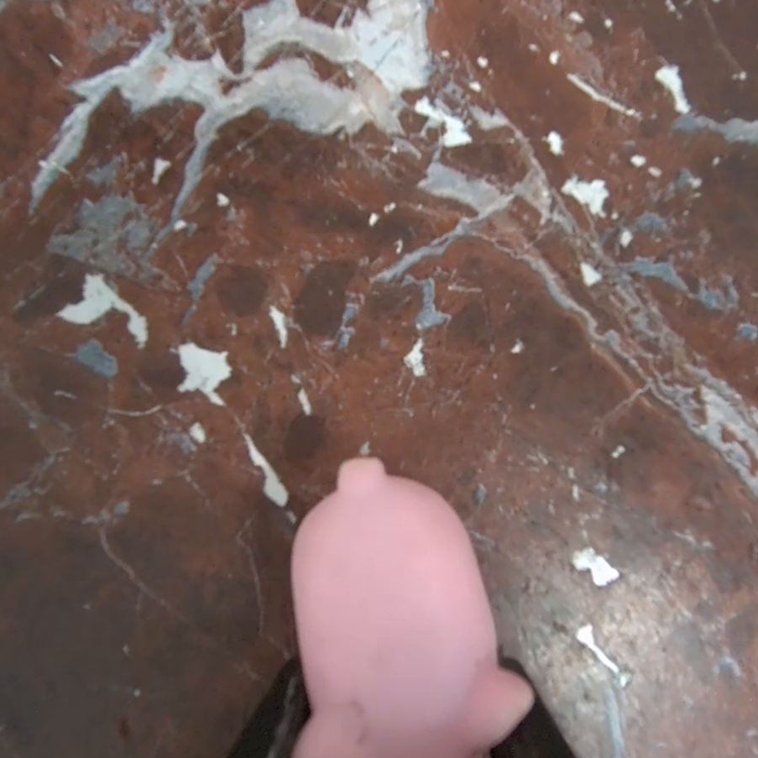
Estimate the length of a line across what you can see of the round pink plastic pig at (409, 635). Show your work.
Physical span ≈ 3.1 cm
Opposite edges: (297, 635), (495, 636)
Apparent span = √((495 − 297)² + (636 − 635)²) = 198 px
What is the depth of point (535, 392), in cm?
10.9
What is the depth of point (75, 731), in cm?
10.1
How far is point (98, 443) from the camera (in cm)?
10.6
